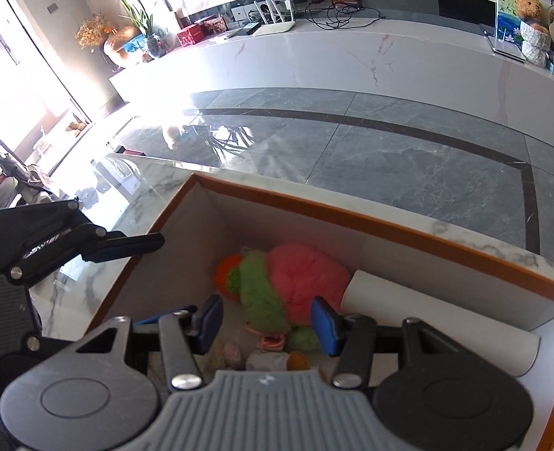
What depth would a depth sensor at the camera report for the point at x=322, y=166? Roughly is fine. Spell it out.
Ninety-one centimetres.
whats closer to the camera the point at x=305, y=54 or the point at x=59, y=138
The point at x=305, y=54.
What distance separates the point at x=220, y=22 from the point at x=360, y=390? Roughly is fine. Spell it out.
One hundred eighty-two centimetres.
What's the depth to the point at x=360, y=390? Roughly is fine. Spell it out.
Five centimetres.
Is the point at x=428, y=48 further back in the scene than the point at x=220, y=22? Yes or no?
No.
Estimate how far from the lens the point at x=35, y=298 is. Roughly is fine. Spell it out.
Thirty-six centimetres.
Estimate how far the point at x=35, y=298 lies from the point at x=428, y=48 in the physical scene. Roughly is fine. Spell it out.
One hundred thirty-six centimetres.
